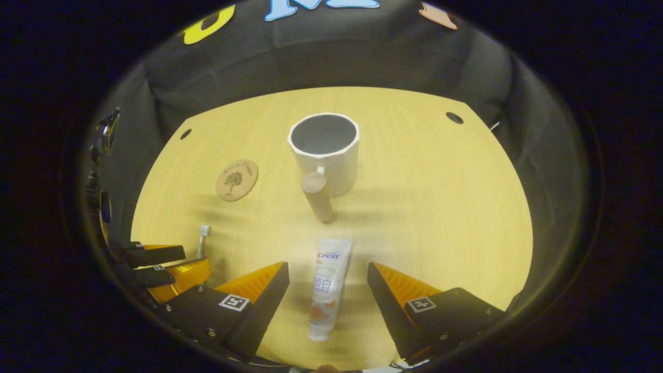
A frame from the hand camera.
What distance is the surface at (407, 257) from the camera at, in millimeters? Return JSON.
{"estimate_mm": 189}
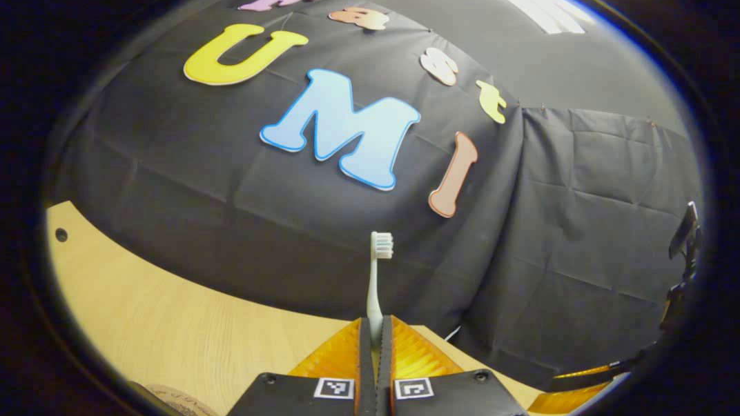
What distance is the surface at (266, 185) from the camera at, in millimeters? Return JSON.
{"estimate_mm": 527}
